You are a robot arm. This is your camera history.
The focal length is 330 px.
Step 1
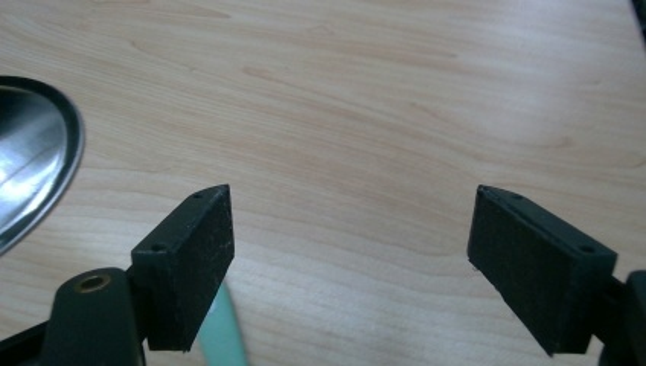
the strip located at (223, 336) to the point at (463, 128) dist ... 17.7 cm
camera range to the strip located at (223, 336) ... 14.0 cm
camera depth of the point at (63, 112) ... 20.5 cm
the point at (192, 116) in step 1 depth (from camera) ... 20.9 cm
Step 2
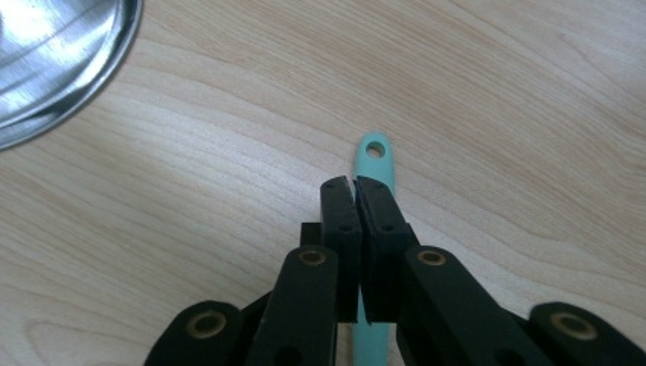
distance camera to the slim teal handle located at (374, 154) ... 14.5 cm
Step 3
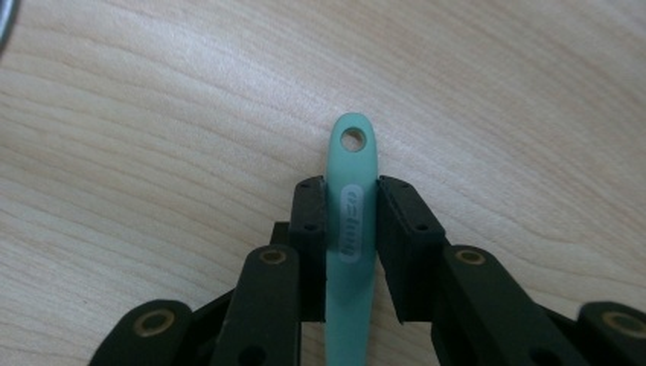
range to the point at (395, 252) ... 8.0 cm
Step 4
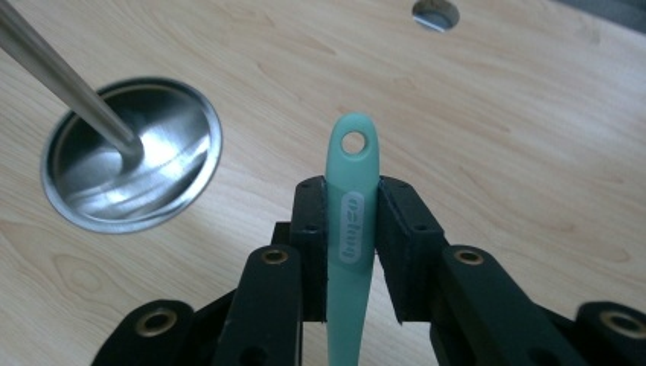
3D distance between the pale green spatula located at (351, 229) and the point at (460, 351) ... 4.5 cm
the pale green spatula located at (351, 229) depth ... 10.0 cm
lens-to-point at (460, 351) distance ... 6.3 cm
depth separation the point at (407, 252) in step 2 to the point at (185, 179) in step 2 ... 6.7 cm
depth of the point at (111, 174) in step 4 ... 26.9 cm
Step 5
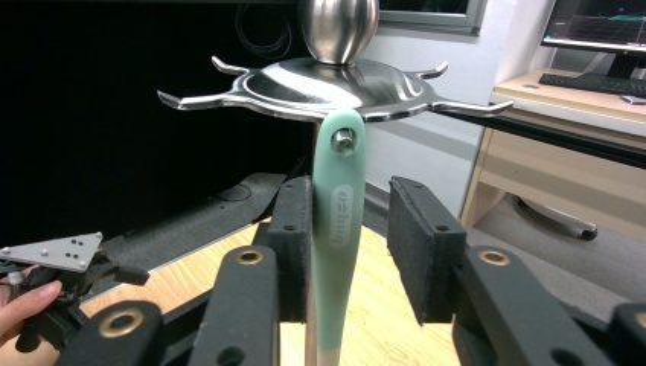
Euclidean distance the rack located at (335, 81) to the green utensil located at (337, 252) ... 6.4 cm
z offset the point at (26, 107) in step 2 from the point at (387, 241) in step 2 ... 6.8 cm
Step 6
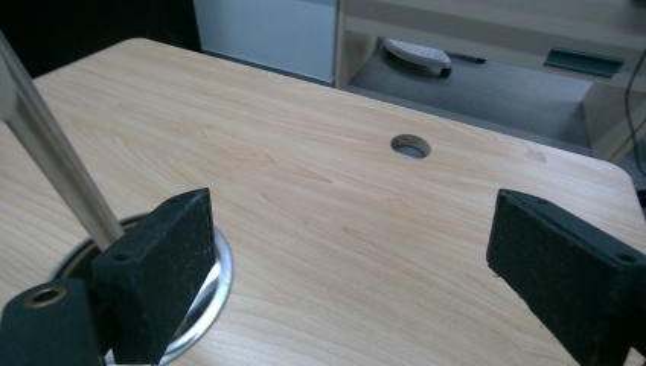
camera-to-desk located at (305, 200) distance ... 34.5 cm
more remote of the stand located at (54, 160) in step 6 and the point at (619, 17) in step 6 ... the point at (619, 17) in step 6
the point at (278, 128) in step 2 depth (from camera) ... 14.6 cm
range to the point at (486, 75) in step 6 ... 185.5 cm
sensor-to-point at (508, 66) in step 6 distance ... 195.1 cm
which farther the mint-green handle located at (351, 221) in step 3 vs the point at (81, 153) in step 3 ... the point at (81, 153) in step 3
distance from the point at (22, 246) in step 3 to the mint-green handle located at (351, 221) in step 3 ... 11.6 cm
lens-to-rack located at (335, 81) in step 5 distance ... 12.7 cm
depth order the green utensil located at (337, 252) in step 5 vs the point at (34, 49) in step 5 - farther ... the point at (34, 49) in step 5
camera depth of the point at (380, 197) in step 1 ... 18.2 cm
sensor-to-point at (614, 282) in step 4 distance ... 24.6 cm
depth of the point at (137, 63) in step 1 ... 23.3 cm
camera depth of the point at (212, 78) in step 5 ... 147.1 cm
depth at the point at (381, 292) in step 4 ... 24.1 cm
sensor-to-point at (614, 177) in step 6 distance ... 39.0 cm
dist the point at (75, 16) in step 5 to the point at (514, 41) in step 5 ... 154.3 cm
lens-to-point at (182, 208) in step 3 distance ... 11.5 cm
